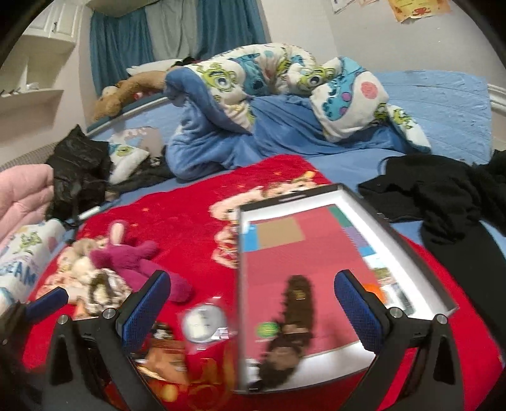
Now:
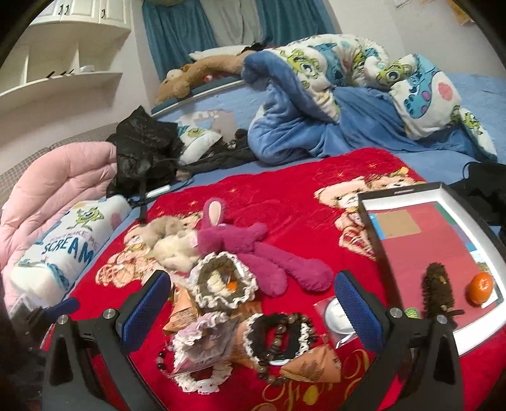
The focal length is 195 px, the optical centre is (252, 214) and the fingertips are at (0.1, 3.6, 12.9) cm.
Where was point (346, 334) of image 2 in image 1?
[198, 342]
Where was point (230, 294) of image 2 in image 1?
[104, 302]
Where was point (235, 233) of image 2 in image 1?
[122, 251]
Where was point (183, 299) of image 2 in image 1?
[79, 307]
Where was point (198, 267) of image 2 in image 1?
[88, 281]
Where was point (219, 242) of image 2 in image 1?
[107, 259]
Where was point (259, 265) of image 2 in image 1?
[134, 279]
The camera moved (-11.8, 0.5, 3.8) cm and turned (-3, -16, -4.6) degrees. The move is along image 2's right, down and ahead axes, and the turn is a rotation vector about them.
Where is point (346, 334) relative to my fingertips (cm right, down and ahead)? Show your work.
In image 1: (198, 342)
Lens distortion: too large to triangulate
Estimated depth ≈ 15.8 cm
Right of the camera ≈ 9.9 cm
Down from the camera ≈ 12.5 cm
Offset = (right, down, depth) − fingertips = (9.9, 12.5, 15.8) − (0.1, 3.6, 12.9) = (9.8, 8.9, 2.9) cm
Would closing now pinch that exact spot? no
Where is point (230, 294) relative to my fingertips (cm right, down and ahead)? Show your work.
In image 1: (104, 302)
Lens distortion: too large to triangulate
Estimated depth ≈ 19.0 cm
Right of the camera ≈ -2.3 cm
Down from the camera ≈ 8.3 cm
Offset = (right, down, depth) − fingertips = (-2.3, 8.3, 19.0) − (0.1, 3.6, 12.9) = (-2.4, 4.7, 6.1) cm
Would closing now pinch that exact spot? no
